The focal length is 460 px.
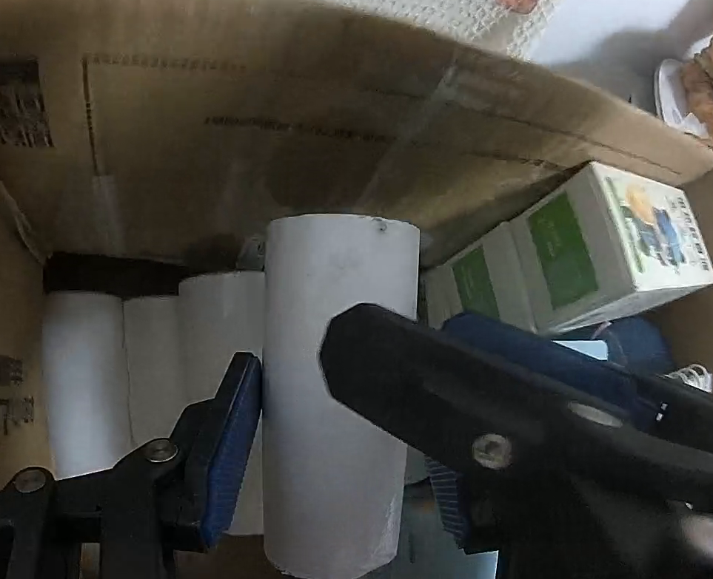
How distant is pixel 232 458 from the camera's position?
0.09 m

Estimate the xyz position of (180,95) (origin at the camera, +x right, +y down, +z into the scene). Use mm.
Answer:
(-39, -43, 89)

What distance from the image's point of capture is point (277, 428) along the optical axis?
4.31 inches

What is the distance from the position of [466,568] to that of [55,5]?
0.19 metres

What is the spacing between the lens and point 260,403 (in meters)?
0.11

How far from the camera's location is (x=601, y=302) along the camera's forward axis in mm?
136

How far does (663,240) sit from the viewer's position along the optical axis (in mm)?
142

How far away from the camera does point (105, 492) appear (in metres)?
0.07

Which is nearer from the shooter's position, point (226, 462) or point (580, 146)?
point (226, 462)

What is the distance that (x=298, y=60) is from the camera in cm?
8.5

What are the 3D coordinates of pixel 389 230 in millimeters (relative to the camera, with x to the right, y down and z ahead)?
(8, -14, 108)

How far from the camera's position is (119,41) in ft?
0.23

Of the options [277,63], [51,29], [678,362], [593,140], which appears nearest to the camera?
[51,29]

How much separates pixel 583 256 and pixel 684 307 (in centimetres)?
9.4

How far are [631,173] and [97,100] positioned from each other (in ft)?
0.58

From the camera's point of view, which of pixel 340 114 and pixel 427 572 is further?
pixel 427 572

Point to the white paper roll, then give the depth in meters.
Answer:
[322,472], 0.106 meters

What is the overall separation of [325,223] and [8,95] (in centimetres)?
8.3
